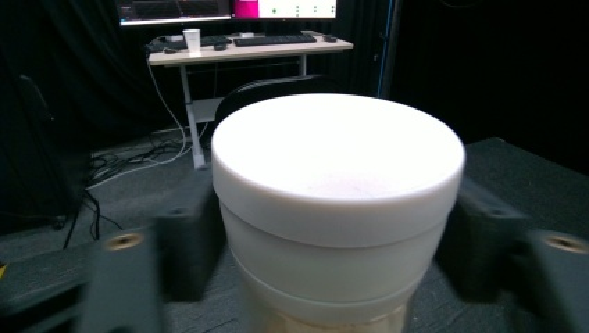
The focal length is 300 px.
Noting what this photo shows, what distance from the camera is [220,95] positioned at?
7.011 feet

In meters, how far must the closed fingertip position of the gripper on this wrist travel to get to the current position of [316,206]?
0.056

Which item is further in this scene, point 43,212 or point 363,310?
point 43,212

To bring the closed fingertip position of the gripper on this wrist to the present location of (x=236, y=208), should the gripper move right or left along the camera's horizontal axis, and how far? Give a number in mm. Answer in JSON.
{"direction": "left", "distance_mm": 22}

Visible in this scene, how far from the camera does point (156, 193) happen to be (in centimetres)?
177.0

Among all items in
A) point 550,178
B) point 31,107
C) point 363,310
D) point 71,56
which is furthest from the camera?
point 71,56

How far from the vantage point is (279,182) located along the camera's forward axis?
2.44 inches

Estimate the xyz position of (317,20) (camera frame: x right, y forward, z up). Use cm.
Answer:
(15.5, 203.7, 99.8)

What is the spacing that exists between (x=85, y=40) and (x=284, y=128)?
2.233m

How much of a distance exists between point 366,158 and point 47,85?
1953 mm

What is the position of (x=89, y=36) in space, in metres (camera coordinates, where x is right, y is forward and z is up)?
(-1.213, 1.769, 0.773)

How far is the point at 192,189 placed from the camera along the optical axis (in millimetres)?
84

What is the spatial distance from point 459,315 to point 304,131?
0.545ft

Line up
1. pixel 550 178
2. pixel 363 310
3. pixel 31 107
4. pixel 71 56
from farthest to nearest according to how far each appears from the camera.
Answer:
pixel 71 56
pixel 31 107
pixel 550 178
pixel 363 310

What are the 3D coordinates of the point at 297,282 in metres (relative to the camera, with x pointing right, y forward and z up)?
(0.001, 0.068, -0.026)

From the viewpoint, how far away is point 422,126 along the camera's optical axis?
8.5 centimetres

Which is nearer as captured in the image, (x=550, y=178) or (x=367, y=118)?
(x=367, y=118)

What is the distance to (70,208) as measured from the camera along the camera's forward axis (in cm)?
146.6

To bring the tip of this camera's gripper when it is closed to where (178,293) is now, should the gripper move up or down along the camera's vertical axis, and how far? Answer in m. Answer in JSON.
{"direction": "down", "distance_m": 0.024}

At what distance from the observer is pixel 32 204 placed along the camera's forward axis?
137.9cm

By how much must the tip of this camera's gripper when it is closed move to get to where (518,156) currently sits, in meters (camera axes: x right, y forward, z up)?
(0.271, 0.262, 0.021)

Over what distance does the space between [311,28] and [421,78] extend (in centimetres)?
112.0

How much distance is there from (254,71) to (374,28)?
99.7 cm

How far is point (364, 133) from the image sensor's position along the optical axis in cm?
8.1

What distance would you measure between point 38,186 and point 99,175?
0.592 m

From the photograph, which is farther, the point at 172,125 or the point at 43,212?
the point at 172,125

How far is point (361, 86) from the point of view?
8.238ft
